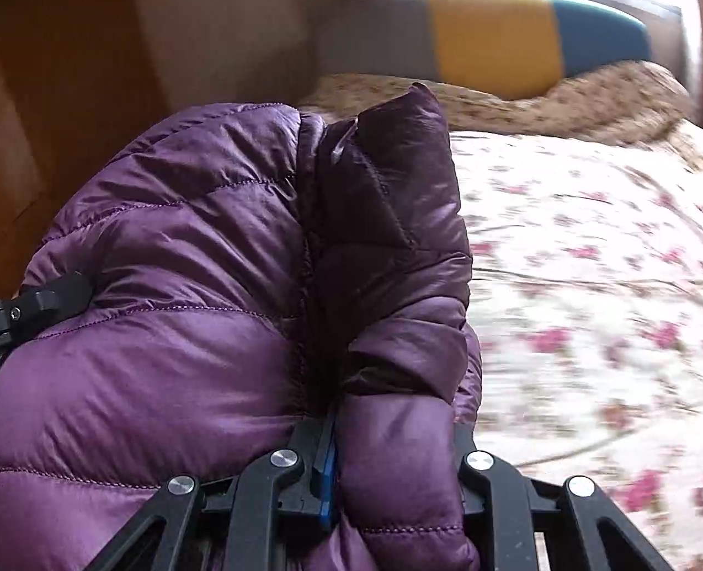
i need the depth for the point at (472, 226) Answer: 0.316 meters
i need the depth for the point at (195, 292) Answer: 0.123 meters
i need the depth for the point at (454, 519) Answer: 0.062 meters
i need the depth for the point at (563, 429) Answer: 0.155 meters
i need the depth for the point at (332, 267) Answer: 0.119 meters
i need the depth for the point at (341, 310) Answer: 0.116 meters
